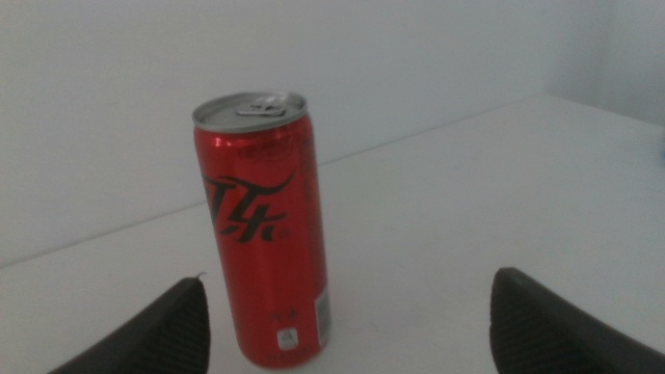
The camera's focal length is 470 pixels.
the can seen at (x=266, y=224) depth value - 21.6 cm.
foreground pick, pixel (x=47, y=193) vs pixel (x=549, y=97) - Pixel (x=47, y=193).
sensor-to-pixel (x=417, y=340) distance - 28.6 cm.
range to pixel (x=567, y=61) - 62.3 cm.
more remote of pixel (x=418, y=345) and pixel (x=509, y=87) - Pixel (x=509, y=87).
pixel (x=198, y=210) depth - 42.9 cm.
